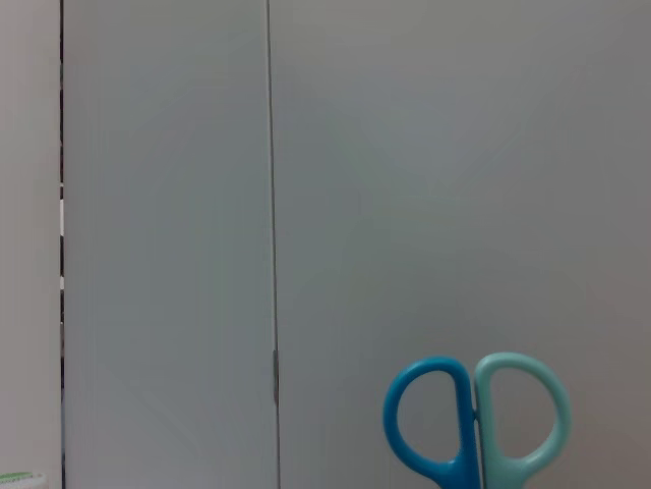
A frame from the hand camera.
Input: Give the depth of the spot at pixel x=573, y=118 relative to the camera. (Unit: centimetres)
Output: 36.3 centimetres
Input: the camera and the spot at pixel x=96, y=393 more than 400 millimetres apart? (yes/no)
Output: yes
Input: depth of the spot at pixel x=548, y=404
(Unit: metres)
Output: 0.373 metres
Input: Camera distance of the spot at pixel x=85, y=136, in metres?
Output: 0.772 metres
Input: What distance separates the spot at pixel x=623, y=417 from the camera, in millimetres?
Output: 346 millimetres
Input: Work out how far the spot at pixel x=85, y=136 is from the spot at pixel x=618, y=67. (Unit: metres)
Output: 0.632 metres
